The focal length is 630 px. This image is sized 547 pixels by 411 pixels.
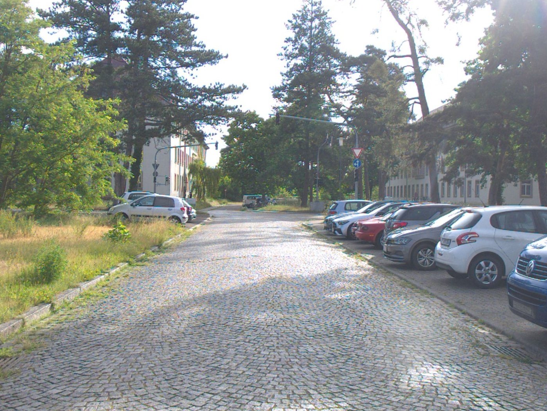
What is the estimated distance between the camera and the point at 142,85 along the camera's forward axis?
46.6 metres

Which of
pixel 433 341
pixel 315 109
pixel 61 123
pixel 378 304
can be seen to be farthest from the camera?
pixel 315 109

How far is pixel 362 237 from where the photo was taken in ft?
67.8

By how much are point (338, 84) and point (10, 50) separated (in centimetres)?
5265

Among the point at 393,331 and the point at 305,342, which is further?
the point at 393,331

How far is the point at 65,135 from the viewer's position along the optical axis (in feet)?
89.0

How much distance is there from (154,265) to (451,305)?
6.88 m

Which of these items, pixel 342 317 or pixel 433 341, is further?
pixel 342 317

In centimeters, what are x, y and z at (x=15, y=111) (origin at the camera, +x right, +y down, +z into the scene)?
(-1088, -379, 2614)

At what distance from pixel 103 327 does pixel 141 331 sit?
0.50 m

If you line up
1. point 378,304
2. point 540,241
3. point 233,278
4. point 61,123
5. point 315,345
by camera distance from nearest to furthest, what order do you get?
1. point 315,345
2. point 540,241
3. point 378,304
4. point 233,278
5. point 61,123

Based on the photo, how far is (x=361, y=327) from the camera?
7763 millimetres

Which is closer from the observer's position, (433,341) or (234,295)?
(433,341)

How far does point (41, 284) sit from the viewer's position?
31.7 feet

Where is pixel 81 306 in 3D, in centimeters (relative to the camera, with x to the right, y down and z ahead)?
(-286, 143, 929)

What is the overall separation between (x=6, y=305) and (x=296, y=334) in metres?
3.78

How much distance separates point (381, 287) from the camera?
1154cm

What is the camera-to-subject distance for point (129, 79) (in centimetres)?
4676

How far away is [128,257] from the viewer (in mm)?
14560

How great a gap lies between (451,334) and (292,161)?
6609cm

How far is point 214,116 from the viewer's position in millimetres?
49907

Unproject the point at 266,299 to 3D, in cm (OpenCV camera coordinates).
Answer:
(-11, 136, 963)

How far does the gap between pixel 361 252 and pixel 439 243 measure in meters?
6.14
